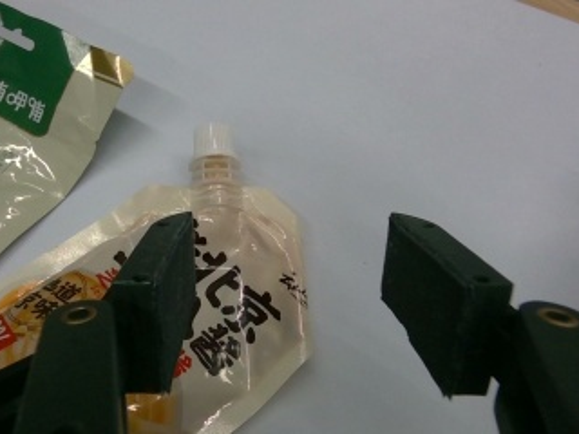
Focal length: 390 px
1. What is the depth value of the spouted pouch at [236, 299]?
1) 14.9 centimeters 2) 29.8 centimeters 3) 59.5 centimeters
1
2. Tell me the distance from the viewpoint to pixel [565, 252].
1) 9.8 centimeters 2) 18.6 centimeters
2
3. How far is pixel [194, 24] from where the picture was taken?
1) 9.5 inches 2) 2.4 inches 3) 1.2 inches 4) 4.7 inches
1
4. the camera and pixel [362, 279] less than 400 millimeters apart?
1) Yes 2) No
1
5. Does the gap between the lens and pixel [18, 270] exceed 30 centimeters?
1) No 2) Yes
1
